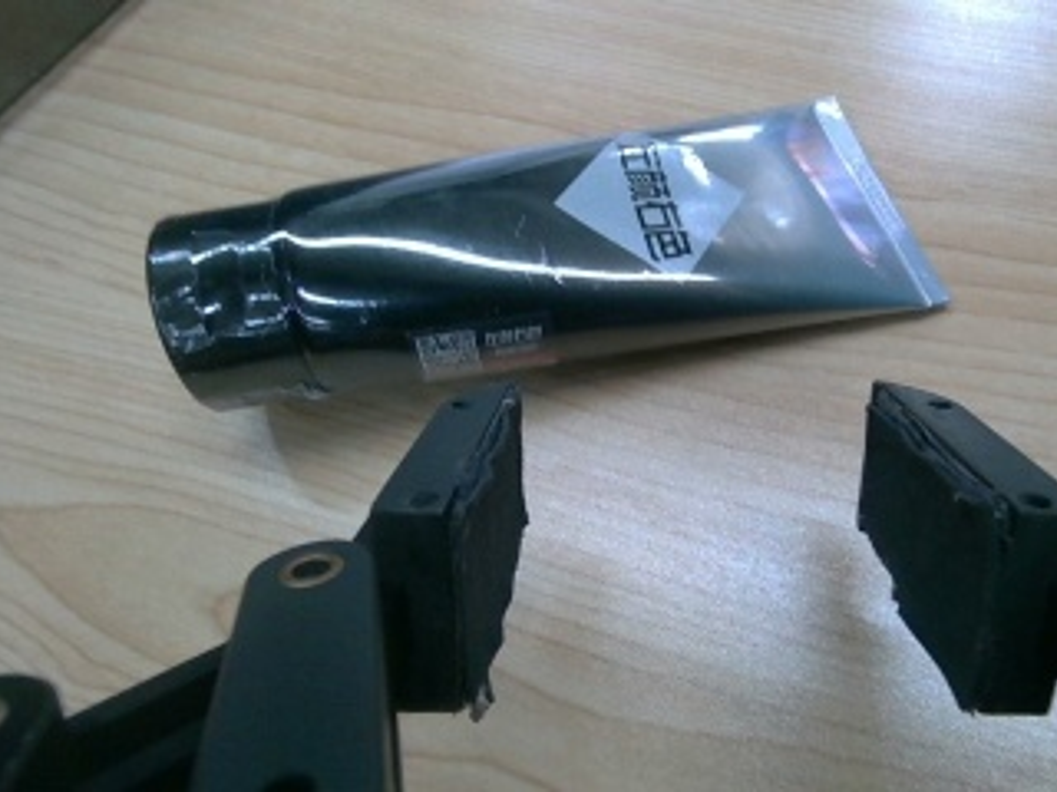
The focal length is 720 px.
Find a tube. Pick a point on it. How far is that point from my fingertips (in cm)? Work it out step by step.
Where the fingertips would meet: pixel (689, 437), depth ≈ 11.2 cm
Tube: pixel (500, 262), depth ≈ 13.2 cm
Ahead = object depth - fingertip depth = 13.2 - 11.2 = 2.0 cm
Right of the fingertips ≈ -3.3 cm
Down from the fingertips ≈ -3.1 cm
Distance = sqrt(ahead^2 + right^2 + down^2) = sqrt(2.0^2 + (-3.3)^2 + (-3.1)^2) = 4.9 cm
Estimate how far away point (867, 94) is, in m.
0.18
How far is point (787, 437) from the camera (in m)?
0.14
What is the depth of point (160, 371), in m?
0.16
